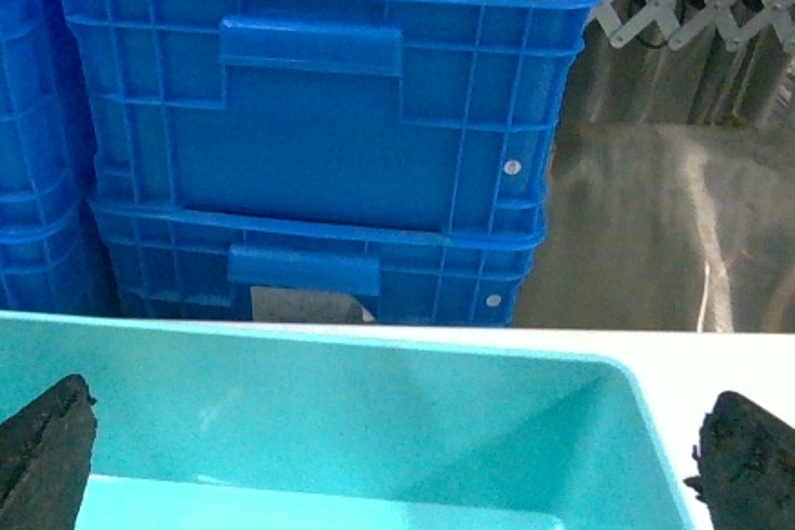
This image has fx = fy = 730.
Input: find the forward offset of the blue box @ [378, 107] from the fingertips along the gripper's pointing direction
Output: approximately 345 mm
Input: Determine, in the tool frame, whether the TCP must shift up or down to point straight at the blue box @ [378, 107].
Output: down
